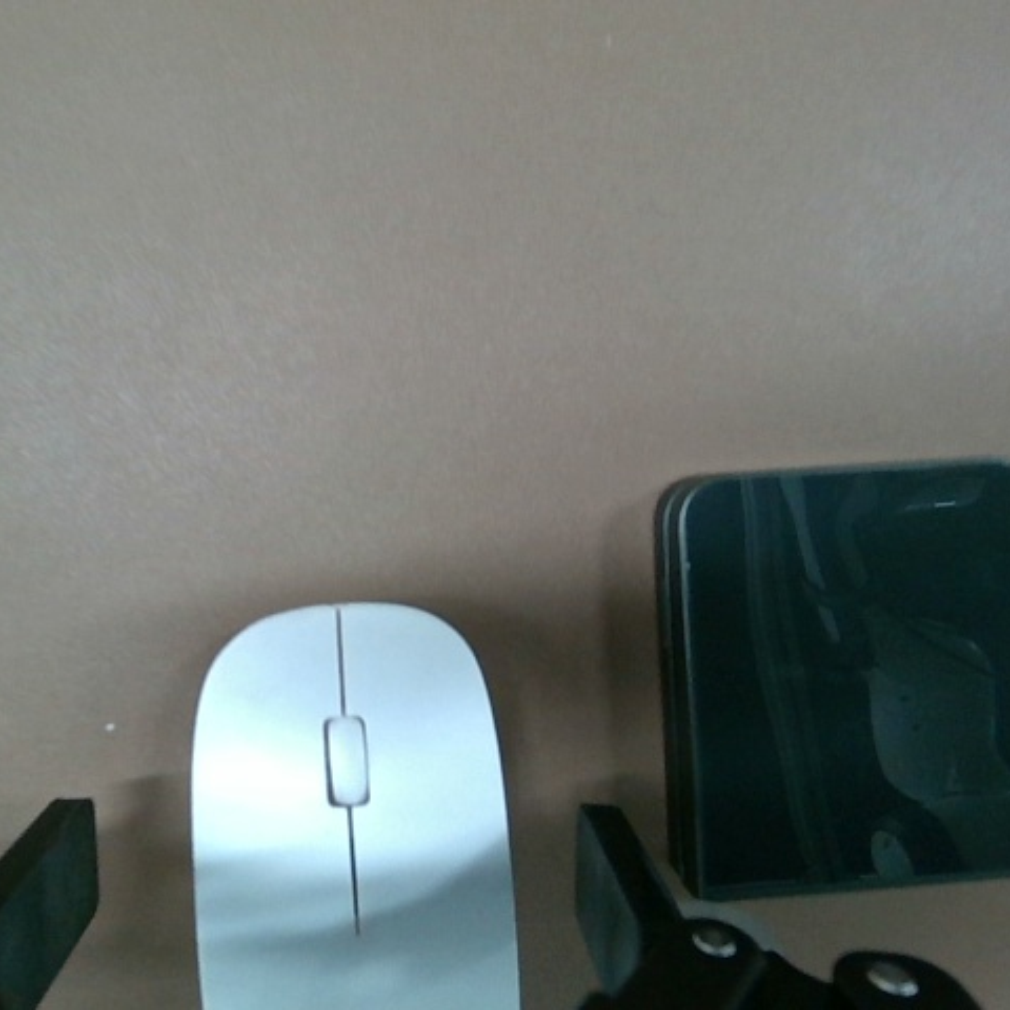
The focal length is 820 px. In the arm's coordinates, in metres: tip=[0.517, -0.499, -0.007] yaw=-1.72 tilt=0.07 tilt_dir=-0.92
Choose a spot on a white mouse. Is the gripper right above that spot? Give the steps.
White mouse: at (348, 783)
Where the gripper would land: (338, 822)
Gap right in the picture ≈ 0.003 m
Gap up in the picture ≈ 0.015 m
Picture right, in the arm's axes = (cos(yaw), sin(yaw)) = (cos(-1.72), sin(-1.72)) = (-0.149, -0.989)
Picture up, in the arm's axes = (-sin(yaw), cos(yaw)) = (0.989, -0.149)
Move = gap right · picture right + gap up · picture up = 0.003 · (-0.149, -0.989) + 0.015 · (0.989, -0.149) = (0.014, -0.005) m
New position = tip + move = (0.517, -0.499) + (0.014, -0.005) = (0.531, -0.504) m
Length of the move = √(0.014² + (-0.005)²) = 0.015 m
Lined up (within 0.02 m)? 0.015 < 0.02, so yes
